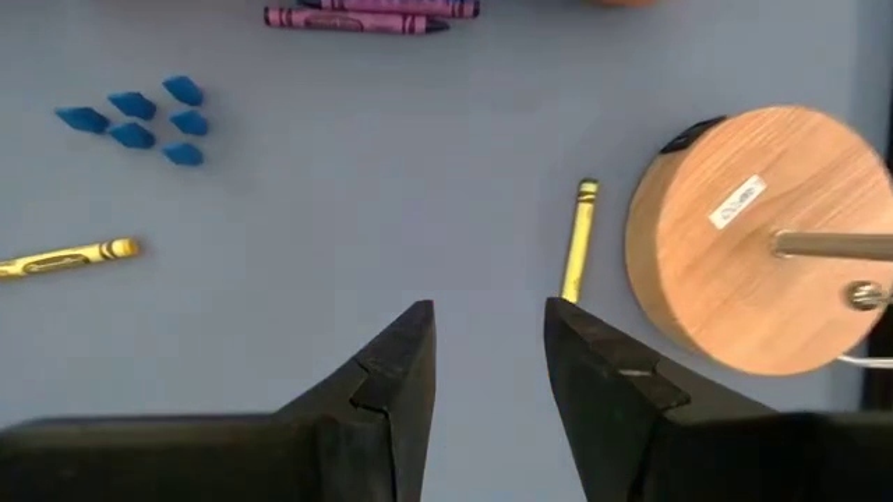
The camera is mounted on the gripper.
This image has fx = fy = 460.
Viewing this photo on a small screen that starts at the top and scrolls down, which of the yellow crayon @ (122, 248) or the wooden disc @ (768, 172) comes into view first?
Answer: the wooden disc
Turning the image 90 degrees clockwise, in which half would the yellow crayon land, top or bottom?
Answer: top
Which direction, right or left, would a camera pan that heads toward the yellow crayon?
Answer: left
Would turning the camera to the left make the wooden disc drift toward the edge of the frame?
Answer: yes
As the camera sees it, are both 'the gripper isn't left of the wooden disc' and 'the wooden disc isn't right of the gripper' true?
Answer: no
